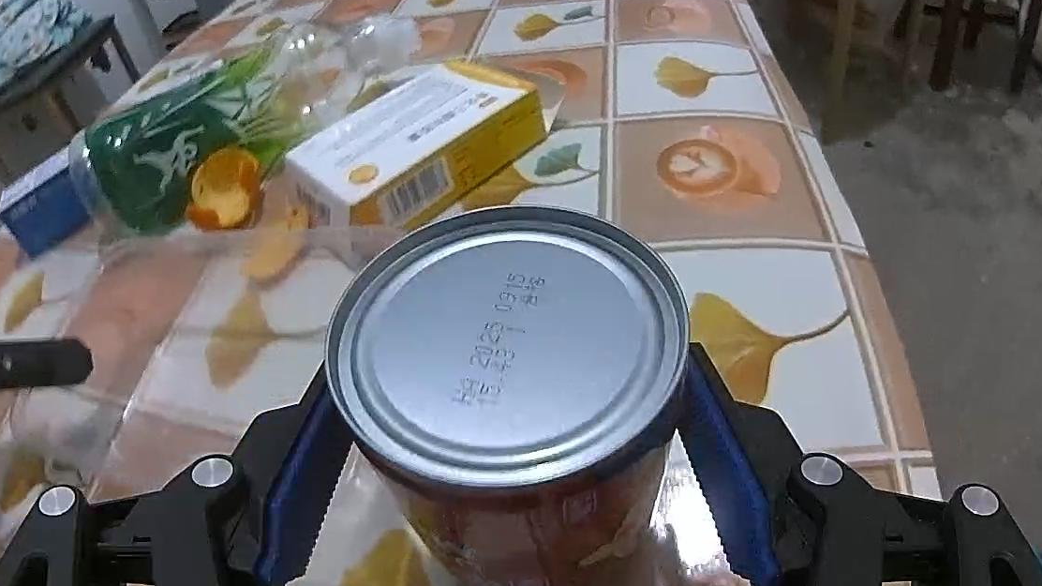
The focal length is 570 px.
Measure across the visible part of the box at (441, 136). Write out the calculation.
Real span ≈ 13.4 cm
Endpoints: (310, 212), (532, 84)
Span in the image = √((532 − 310)² + (212 − 84)²) = 256 px
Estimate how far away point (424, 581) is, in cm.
14.9
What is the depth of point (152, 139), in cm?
29.1
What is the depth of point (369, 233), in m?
0.257
